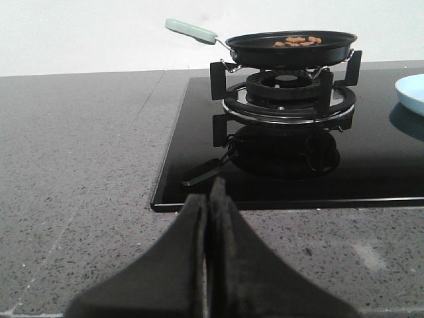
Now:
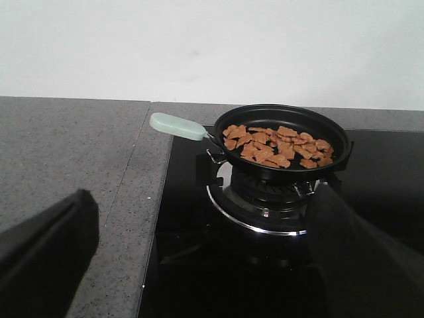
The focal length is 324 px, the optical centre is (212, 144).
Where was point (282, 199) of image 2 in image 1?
[296, 96]
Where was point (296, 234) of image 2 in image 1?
[312, 122]
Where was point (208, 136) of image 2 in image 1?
[220, 39]
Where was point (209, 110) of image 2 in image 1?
hidden
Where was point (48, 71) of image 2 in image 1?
[70, 47]
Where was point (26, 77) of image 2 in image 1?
[50, 54]
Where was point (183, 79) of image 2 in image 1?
[194, 44]
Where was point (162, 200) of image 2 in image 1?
[181, 115]
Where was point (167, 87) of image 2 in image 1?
[180, 54]
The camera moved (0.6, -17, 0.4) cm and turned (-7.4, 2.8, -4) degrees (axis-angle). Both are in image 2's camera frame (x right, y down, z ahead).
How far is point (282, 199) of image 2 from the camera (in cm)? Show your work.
In image 1: (296, 96)
Lens distortion: small
Without the rotation = (296, 96) rotated by (7.4, -2.8, 4) degrees = (286, 59)
Shift in y = 59 - 199 = -140 px
Pixels from centre = 59 - 144 = -85 px
Depth = (focal length * move down - pixels from centre * move ahead) / shift = (324 * (-17) - (-85) * 0.4) / (-140) = (-5508 - (-34)) / (-140) = -5474 / (-140) = 39.1 cm
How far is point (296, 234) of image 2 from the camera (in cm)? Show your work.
In image 1: (312, 122)
Lens distortion: small
Without the rotation = (312, 122) rotated by (7.4, -2.8, 4) degrees = (299, 87)
Shift in y = 87 - 234 = -147 px
Pixels from centre = 87 - 144 = -57 px
Depth = (focal length * move down - pixels from centre * move ahead) / shift = (324 * (-17) - (-57) * 0.4) / (-147) = (-5508 - (-22.8)) / (-147) = -5485.2 / (-147) = 37.3 cm
